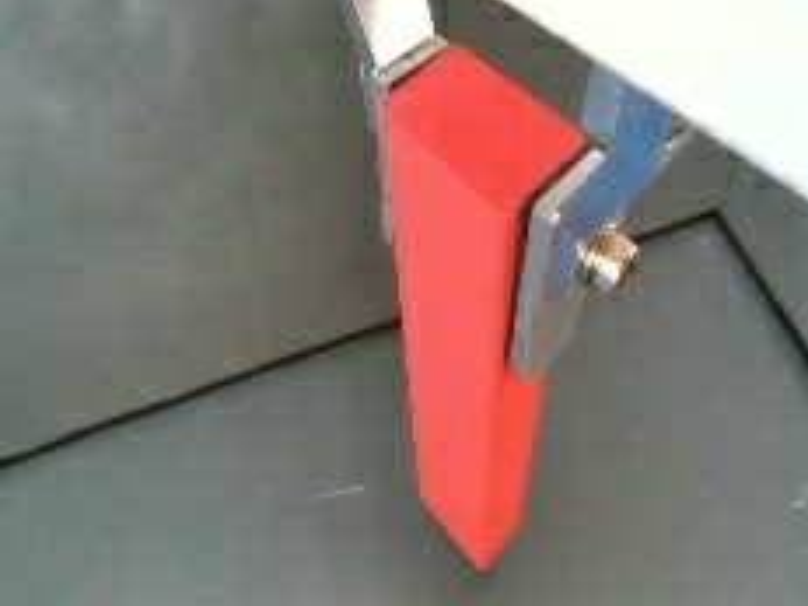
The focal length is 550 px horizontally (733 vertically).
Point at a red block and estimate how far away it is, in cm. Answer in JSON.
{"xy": [466, 148], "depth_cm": 12.6}
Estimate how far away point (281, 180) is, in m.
0.293
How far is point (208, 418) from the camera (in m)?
0.302
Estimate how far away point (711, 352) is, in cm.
33.0
